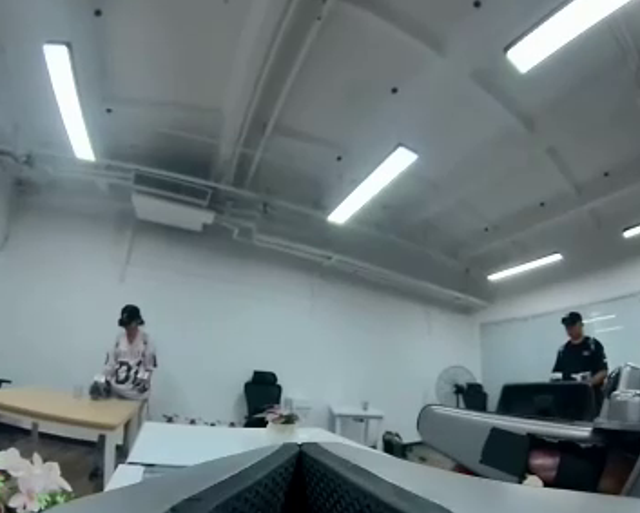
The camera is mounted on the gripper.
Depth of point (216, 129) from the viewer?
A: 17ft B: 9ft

B

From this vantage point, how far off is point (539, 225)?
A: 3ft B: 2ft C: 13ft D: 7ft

C

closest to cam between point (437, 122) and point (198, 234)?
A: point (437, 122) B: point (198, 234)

A

